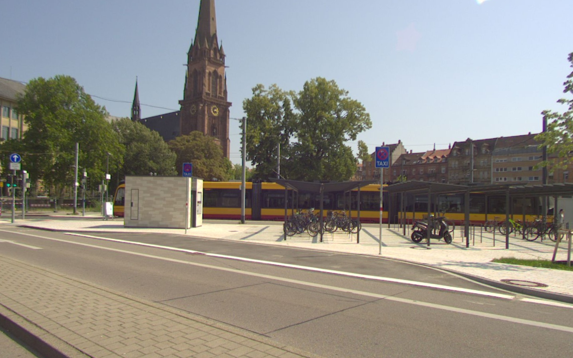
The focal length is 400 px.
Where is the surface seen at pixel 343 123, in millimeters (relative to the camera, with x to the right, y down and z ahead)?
(8270, -7767, 58593)

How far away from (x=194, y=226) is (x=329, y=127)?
41.4m

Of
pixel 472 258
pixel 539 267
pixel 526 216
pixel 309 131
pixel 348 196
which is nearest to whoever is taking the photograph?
pixel 539 267

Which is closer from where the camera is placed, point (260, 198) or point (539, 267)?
point (539, 267)

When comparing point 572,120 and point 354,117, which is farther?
point 354,117

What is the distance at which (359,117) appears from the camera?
59746 mm

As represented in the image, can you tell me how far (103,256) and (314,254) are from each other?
5909 millimetres

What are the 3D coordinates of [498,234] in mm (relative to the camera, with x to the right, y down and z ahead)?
(11777, 3012, 22410)

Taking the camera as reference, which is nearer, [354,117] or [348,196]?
[348,196]

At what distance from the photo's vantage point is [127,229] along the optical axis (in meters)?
20.9

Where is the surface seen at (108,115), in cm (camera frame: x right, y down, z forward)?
(-2997, -1032, 6621)

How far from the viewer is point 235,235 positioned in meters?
18.5

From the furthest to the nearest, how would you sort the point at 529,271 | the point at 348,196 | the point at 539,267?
1. the point at 348,196
2. the point at 539,267
3. the point at 529,271

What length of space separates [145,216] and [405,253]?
14556 millimetres

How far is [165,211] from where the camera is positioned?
21681mm

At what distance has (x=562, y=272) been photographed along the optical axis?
9745mm

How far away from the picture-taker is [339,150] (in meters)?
62.7

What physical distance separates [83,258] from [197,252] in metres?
3.32

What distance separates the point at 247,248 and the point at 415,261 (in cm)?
541

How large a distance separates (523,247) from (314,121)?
48528mm

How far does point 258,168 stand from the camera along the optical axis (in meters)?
62.5

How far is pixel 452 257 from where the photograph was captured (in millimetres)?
12485

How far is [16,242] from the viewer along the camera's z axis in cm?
1360
